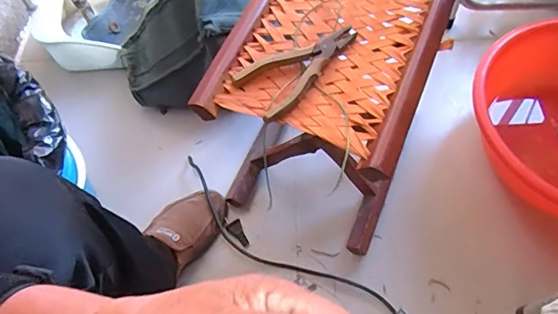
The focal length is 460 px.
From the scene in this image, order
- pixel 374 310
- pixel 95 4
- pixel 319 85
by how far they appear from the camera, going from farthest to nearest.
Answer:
pixel 95 4 → pixel 374 310 → pixel 319 85

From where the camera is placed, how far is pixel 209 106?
55.7cm

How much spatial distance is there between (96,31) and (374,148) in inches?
27.51

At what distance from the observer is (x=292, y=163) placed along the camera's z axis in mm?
784

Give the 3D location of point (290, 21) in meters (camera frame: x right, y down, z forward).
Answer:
(0.016, -0.180, 0.610)

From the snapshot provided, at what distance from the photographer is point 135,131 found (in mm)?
884

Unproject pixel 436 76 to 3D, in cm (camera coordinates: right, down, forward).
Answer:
(31.0, -15.7, 90.3)

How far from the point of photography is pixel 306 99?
562 mm

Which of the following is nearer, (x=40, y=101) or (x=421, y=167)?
(x=40, y=101)

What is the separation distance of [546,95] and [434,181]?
257 mm

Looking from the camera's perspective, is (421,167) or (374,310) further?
(421,167)

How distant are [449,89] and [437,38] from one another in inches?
14.63

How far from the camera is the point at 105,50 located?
904mm

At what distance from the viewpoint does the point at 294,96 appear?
1.819ft

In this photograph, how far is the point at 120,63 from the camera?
0.933m

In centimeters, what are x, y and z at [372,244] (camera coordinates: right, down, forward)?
(15.1, 14.2, 74.3)

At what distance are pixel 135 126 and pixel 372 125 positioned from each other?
1.739 ft

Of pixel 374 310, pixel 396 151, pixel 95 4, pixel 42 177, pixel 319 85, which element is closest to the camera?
pixel 42 177

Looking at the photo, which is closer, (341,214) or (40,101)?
(40,101)

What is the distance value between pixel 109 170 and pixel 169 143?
0.122 m

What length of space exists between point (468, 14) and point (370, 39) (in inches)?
17.43

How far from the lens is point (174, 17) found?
76.3 centimetres

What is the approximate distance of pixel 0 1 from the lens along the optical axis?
0.953 meters
